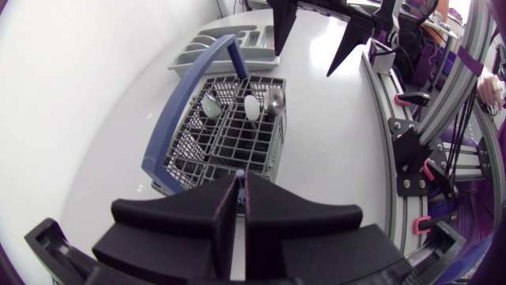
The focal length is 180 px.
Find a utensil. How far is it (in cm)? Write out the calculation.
Location: (274, 99)
Edges: (275, 87), (275, 115)
Size in the image = 115 - 87 = 28 px
True size: about 3.4 cm
Depth = focal length * true size / size in the image = 180 * 3.4 / 28 = 21.9 cm
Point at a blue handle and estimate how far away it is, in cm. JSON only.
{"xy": [166, 126], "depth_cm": 13.8}
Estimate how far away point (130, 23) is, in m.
0.58
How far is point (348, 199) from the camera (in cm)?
25.2
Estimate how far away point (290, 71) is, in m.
0.47
